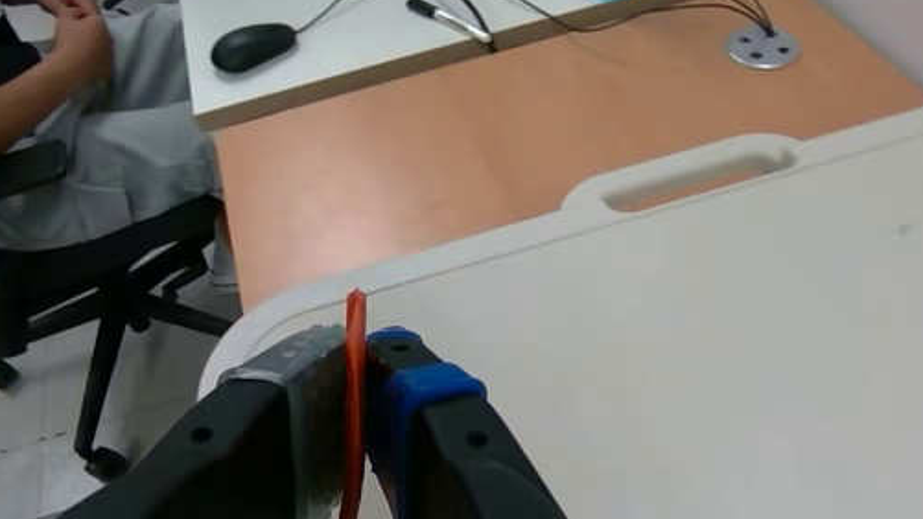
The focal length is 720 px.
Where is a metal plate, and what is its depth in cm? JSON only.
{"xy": [754, 48], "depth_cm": 76.3}
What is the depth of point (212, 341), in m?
1.563
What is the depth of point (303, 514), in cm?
11.0
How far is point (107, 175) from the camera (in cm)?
103.1
